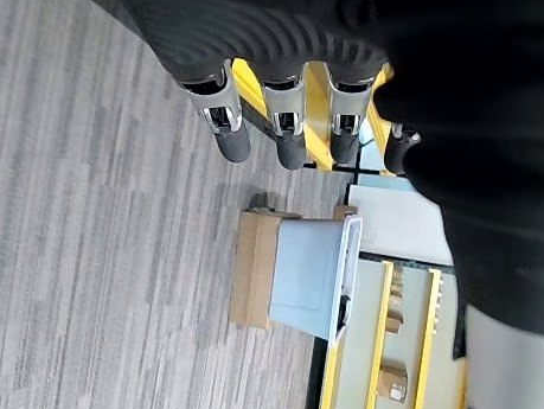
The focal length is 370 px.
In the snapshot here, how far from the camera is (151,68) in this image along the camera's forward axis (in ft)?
2.987

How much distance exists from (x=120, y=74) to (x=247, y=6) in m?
0.852

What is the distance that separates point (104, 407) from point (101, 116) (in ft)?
2.258

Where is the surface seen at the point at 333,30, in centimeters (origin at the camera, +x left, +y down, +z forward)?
(-1.2, -3.2, 7.2)

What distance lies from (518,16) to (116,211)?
0.917 m

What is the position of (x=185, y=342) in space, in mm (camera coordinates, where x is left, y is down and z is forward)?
(275, 442, 1190)

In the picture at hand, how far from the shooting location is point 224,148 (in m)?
0.190

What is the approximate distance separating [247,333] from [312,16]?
1638 millimetres

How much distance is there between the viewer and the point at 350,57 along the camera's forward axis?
10.6cm

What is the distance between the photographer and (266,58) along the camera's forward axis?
0.103 meters

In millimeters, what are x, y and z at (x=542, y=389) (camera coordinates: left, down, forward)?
(-46, 31, 57)

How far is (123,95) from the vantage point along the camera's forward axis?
33.59 inches

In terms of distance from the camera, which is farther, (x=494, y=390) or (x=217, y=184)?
(x=217, y=184)

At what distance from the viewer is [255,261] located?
1.350m

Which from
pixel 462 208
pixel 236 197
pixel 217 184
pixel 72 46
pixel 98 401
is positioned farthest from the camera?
pixel 236 197

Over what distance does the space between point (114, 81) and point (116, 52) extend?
0.183 ft

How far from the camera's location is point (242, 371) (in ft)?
5.321

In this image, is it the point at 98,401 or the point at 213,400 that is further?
the point at 213,400

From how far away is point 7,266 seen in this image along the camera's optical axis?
68.9 cm

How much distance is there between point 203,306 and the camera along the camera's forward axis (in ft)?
4.105

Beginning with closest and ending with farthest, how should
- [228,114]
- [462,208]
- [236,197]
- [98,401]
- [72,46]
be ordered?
[462,208] → [228,114] → [72,46] → [98,401] → [236,197]

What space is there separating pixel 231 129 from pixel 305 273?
1145 millimetres
